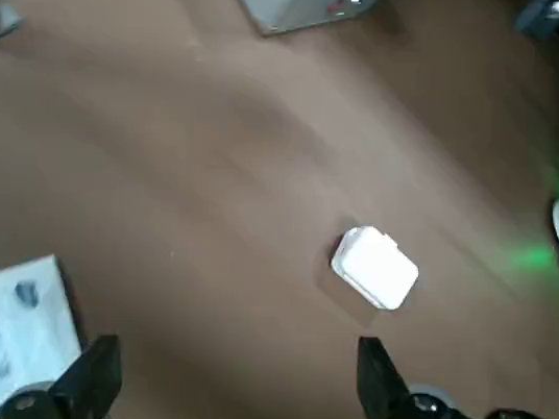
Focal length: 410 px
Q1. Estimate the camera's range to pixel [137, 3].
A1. That's 51.6 cm.

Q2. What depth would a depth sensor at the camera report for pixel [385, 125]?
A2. Around 70.5 cm.

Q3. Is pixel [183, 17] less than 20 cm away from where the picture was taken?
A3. no

